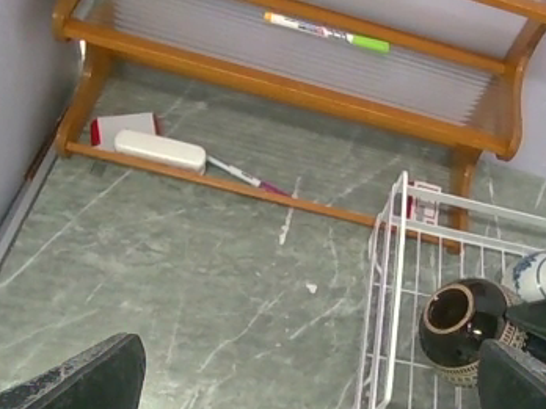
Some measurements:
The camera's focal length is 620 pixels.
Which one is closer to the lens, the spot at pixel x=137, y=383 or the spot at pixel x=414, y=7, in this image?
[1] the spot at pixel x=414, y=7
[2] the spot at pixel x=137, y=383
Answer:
2
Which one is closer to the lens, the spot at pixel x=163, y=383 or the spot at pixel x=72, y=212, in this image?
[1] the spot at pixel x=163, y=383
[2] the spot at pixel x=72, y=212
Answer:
1
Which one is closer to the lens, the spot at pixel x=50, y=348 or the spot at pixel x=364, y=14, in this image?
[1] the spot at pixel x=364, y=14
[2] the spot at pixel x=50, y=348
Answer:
2
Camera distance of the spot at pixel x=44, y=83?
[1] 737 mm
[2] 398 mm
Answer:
1
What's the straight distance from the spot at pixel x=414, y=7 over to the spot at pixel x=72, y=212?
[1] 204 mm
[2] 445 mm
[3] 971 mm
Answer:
2
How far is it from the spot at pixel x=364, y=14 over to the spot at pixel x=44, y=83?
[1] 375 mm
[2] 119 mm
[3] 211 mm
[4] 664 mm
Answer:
1
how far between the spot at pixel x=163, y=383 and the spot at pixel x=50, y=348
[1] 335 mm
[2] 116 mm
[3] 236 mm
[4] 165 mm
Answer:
2
